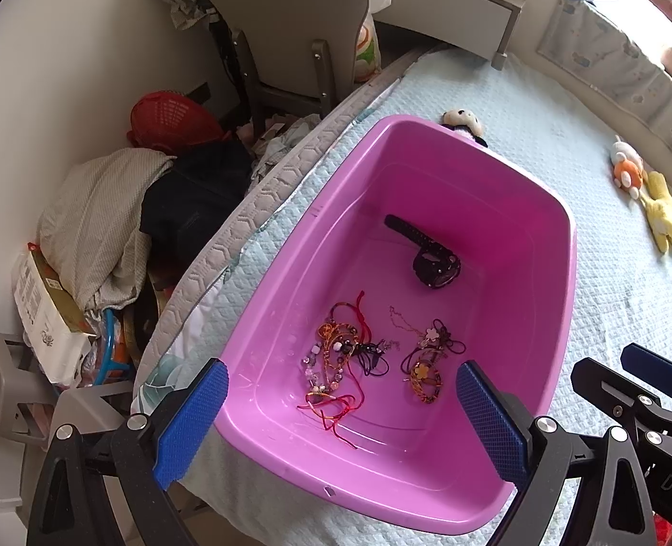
The distance between the lens and the point at (212,183) is 649 mm.
Comparing the point at (133,312) and the point at (491,279), the more distant object is the point at (133,312).
From the lens, the point at (428,353) is about 376 mm away.
Out of the point at (549,395) and the point at (401,207), closest to the camera is the point at (549,395).
The 3D distance between the point at (212,183) and the point at (428,353) comes to 604 mm.
